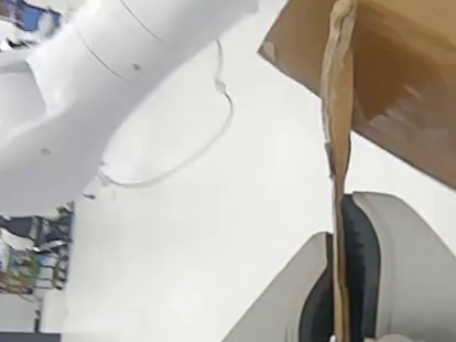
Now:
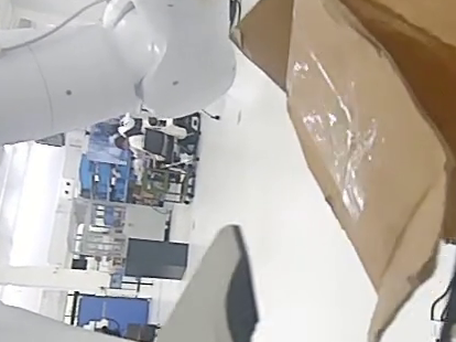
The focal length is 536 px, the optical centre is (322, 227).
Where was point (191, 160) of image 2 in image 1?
[63, 242]
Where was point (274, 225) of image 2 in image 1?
[161, 313]
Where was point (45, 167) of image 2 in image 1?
out of view
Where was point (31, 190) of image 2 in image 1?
out of view
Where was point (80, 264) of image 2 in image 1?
out of view
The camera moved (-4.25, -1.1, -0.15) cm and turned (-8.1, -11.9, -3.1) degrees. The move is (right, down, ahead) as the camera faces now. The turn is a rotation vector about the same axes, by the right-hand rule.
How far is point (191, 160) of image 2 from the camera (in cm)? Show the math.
Match in image 1: (63, 242)
Lens distortion: too large to triangulate
Depth ≈ 572.4 cm
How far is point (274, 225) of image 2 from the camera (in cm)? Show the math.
Match in image 1: (161, 313)
Lens distortion: small
Corrected for the turn = (161, 313) rotated by (8.1, 11.9, 3.1) degrees = (276, 229)
Shift in y = 229 − 225 = 4 px, too small to triangulate
Depth ≈ 325.5 cm
